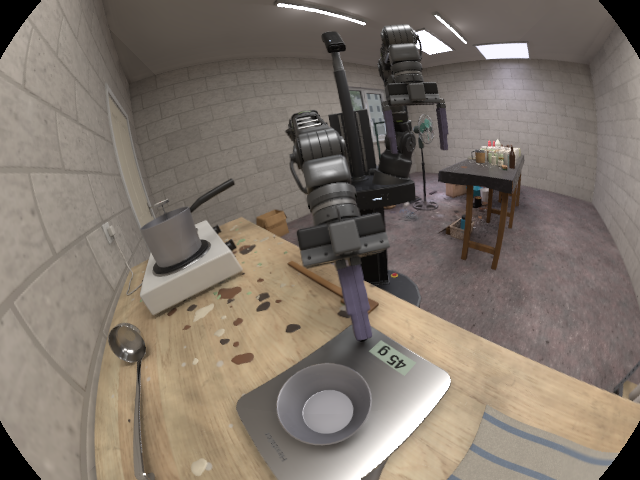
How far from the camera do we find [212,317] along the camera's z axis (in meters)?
0.400

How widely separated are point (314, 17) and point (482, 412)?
3066 mm

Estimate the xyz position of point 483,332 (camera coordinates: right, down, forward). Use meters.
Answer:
(1.024, 0.579, 1.038)

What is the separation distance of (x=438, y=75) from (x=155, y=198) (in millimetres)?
5934

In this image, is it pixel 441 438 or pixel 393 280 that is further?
pixel 393 280

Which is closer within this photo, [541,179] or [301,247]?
[301,247]

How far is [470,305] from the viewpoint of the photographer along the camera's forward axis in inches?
49.84

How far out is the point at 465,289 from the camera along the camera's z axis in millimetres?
1416

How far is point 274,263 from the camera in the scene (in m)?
0.560

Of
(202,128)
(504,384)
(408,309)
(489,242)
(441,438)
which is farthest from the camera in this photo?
(202,128)

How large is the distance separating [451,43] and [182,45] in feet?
12.846

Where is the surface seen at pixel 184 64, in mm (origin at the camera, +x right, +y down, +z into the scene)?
(-1738, -2251, 1823)

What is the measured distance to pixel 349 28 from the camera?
1.937 meters

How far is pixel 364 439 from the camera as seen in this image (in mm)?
155

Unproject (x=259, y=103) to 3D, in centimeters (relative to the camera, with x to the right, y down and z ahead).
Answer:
(-87.3, -196.9, 269.7)

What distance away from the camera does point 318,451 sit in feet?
0.492

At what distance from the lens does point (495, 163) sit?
155.2cm

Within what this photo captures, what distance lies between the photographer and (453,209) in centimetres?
276.1

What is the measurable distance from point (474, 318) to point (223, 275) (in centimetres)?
148.7

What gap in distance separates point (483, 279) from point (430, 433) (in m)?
1.773

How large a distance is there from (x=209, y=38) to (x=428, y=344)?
2.977 m

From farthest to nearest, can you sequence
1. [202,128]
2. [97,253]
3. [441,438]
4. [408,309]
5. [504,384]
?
[202,128] > [97,253] > [408,309] > [504,384] > [441,438]

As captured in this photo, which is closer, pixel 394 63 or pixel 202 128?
pixel 394 63
